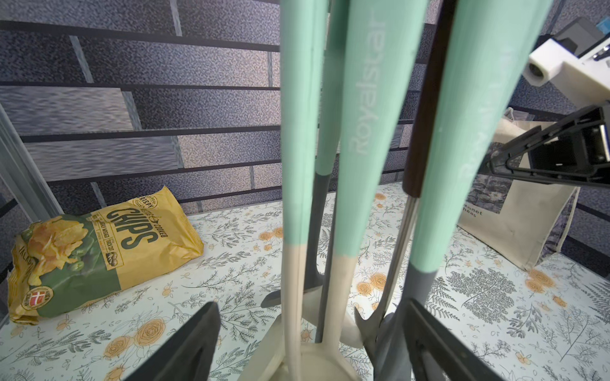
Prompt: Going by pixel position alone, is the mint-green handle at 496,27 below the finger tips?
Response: no

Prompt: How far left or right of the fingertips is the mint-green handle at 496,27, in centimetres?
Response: 4.5 right

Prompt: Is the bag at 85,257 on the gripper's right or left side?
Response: left

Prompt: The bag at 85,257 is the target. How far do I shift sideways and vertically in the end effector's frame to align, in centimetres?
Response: 35.0 left, 15.3 down

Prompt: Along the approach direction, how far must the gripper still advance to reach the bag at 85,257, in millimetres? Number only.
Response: 192

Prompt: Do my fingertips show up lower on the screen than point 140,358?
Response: no

